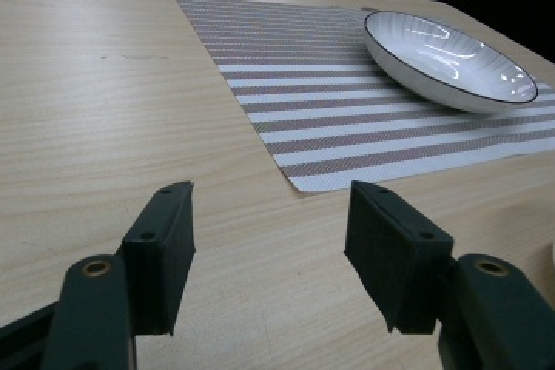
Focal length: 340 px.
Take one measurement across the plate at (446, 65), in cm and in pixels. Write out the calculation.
True size ≈ 16.6 cm
Edge pixels: (365, 32), (530, 101)
Apparent size = √((530 - 365)² + (101 - 32)²) = 179 px
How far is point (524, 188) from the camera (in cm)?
26.4
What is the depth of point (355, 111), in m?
0.287
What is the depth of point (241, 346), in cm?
14.0
